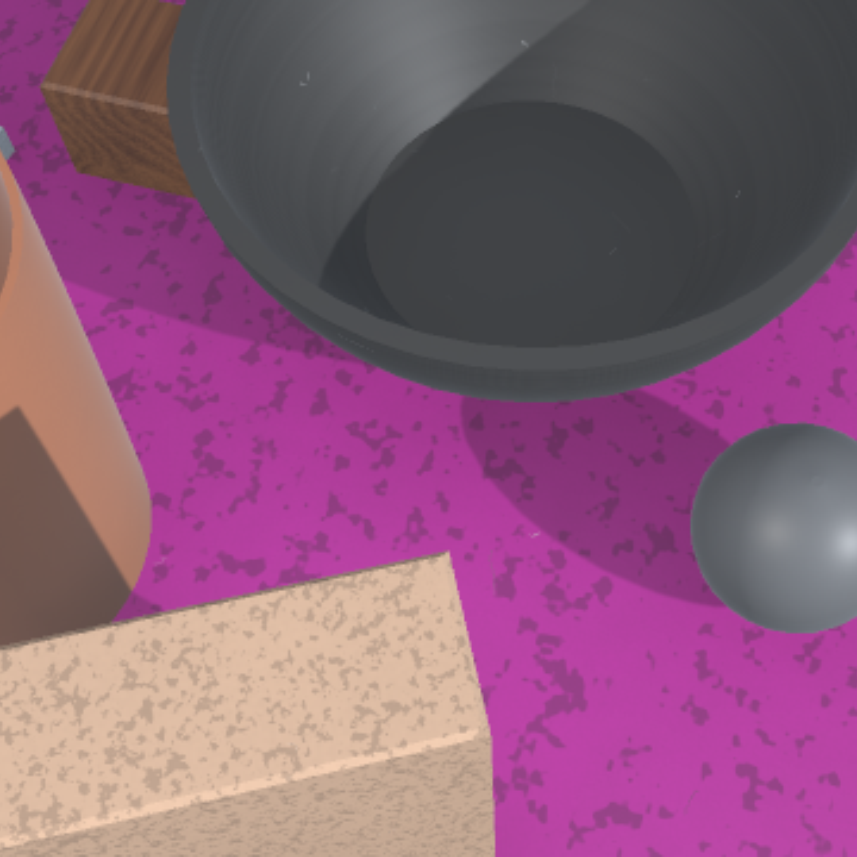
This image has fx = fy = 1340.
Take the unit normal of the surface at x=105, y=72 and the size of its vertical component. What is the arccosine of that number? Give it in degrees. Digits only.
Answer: 0
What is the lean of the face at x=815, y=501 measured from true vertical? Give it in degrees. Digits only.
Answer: 80
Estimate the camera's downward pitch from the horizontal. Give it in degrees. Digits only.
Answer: 62
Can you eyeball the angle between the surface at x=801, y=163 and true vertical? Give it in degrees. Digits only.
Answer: 29
